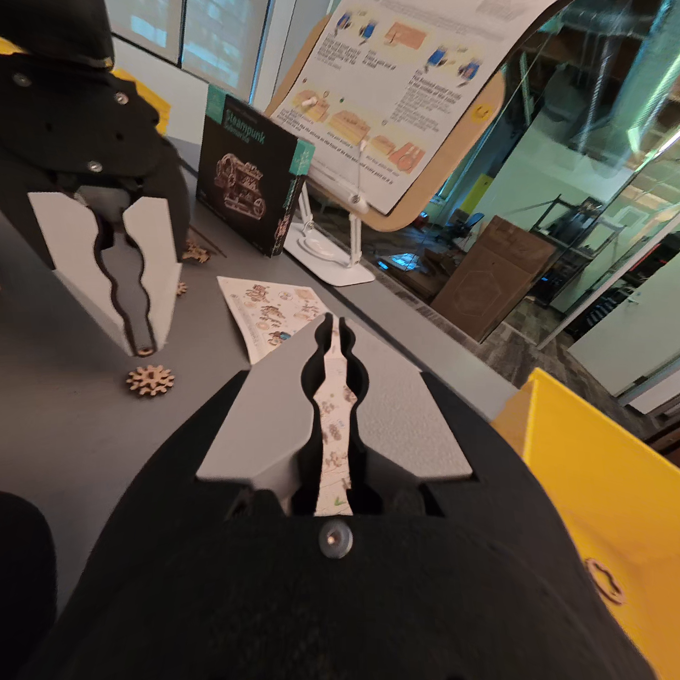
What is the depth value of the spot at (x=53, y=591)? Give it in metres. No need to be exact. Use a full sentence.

The camera sees the spot at (x=53, y=591) at a depth of 0.12 m.

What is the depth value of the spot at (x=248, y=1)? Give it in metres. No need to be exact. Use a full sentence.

The camera sees the spot at (x=248, y=1) at a depth of 2.45 m.

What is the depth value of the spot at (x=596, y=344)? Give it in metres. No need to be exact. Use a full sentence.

The camera sees the spot at (x=596, y=344) at a depth of 3.57 m.

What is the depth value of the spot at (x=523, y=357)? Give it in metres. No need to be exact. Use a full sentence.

The camera sees the spot at (x=523, y=357) at a depth of 2.90 m.

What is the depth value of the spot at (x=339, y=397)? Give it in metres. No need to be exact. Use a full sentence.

The camera sees the spot at (x=339, y=397) at a depth of 0.29 m.

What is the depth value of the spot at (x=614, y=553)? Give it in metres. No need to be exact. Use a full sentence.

The camera sees the spot at (x=614, y=553) at a depth of 0.29 m.

